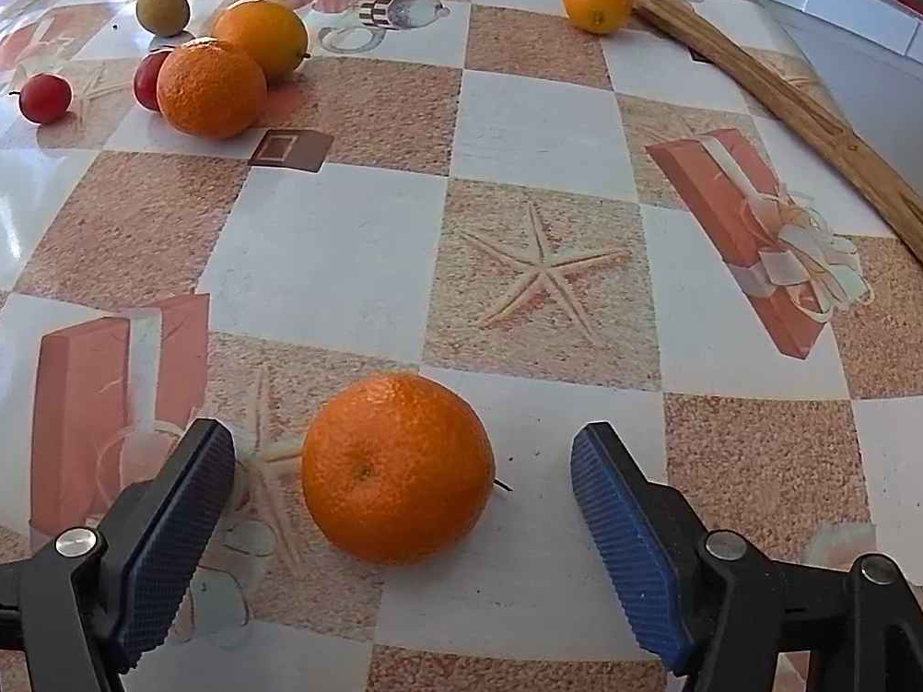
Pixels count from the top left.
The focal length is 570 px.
Question: Loading items starting from the right side of the image, is the orange at (x=398, y=459) loaded before or after the red fruit at (x=147, y=68)?
A) after B) before
Answer: B)

Question: If a horizontal line swept down the image from its top edge, which would it touch first, the orange at (x=398, y=459) or the red fruit at (x=147, y=68)?
A) the orange B) the red fruit
Answer: B)

Question: If the orange at (x=398, y=459) were mistakenly moved to exactly where the red fruit at (x=147, y=68) is, would it shift to the right or left?
A) left B) right
Answer: A)

Question: A gripper starting at the camera moves straight at a fixed speed. Which of the orange at (x=398, y=459) or the red fruit at (x=147, y=68) takes more time to reach?
A) the red fruit B) the orange
Answer: A)

